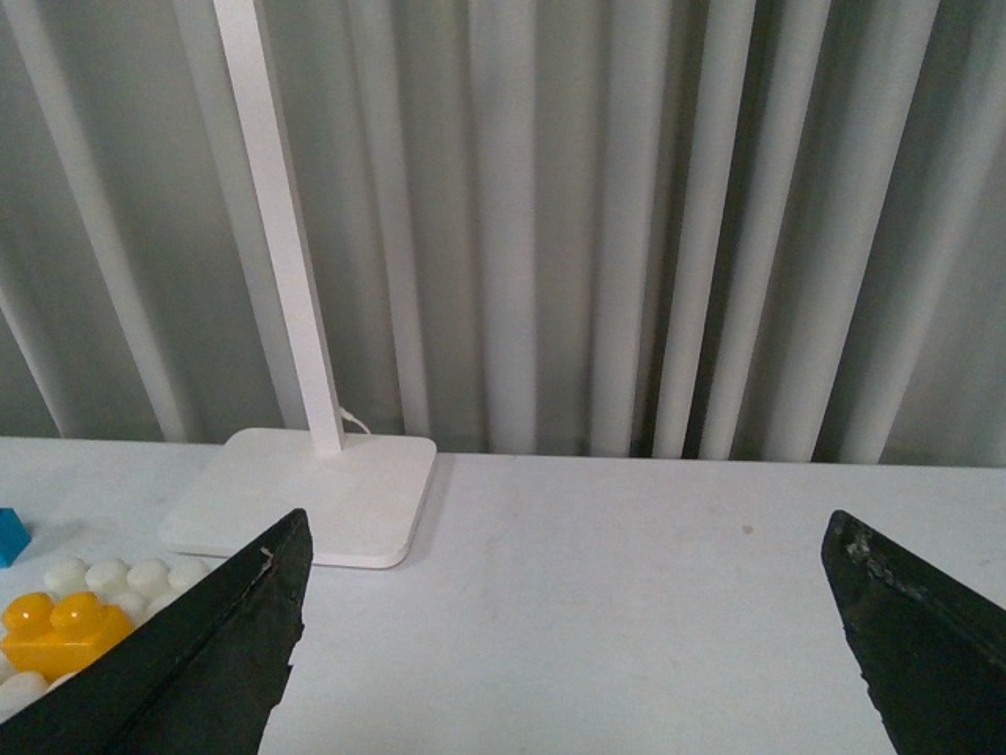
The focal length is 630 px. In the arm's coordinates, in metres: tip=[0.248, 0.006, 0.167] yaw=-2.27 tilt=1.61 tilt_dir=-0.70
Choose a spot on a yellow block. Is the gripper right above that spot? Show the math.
Yellow block: pixel (62, 626)
Where the gripper would land: below the image
Gap right in the image ≈ -0.287 m
Gap up in the image ≈ 0.190 m
Image right, in the arm's axes = (cos(yaw), sin(yaw)) = (cos(-2.27), sin(-2.27)) = (-0.644, -0.765)
Image up, in the arm's axes = (-sin(yaw), cos(yaw)) = (0.765, -0.644)
Move = gap right × image right + gap up × image up = -0.287 × (-0.644, -0.765) + 0.190 × (0.765, -0.644) = (0.330, 0.097) m
Goal = tip + move = (0.248, 0.006) + (0.330, 0.097) = (0.578, 0.103) m
Distance to move = √(0.330² + 0.097²) = 0.344 m
Lined up (within 0.02 m)? 0.344 ≥ 0.02, so no
